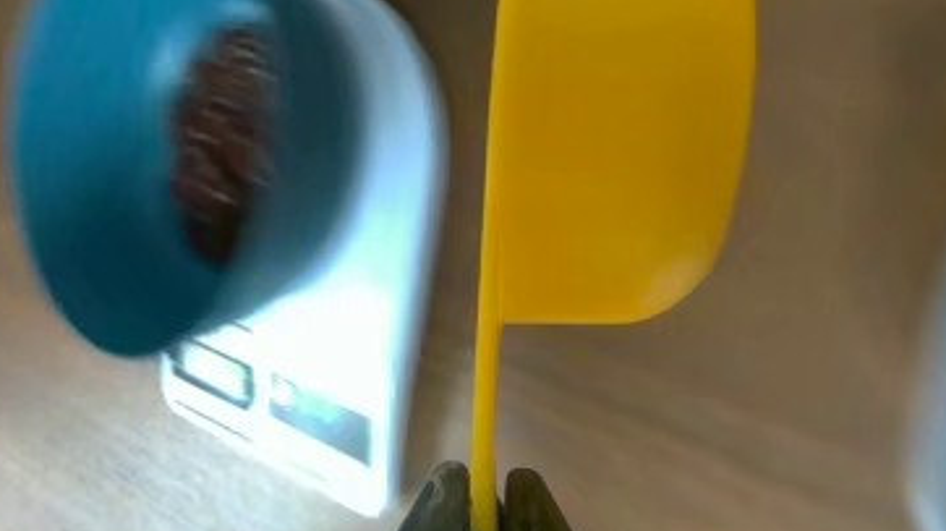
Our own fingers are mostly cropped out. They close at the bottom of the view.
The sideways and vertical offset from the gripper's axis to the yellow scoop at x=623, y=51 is 1.5 centimeters right and 4.5 centimeters up.
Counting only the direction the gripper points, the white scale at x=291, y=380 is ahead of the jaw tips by 23.9 centimeters.
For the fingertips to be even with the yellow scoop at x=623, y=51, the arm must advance 2.7 centimeters.
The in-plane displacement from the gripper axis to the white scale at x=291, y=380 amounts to 9.4 centimeters left and 16.1 centimeters down.
